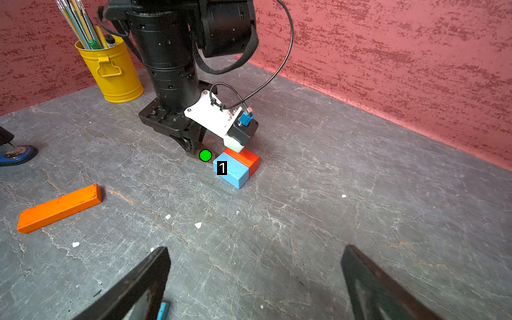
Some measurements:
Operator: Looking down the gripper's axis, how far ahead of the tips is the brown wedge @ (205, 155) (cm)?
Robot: 25.1
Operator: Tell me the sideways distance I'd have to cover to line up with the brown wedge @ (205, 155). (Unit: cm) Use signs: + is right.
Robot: -9.6
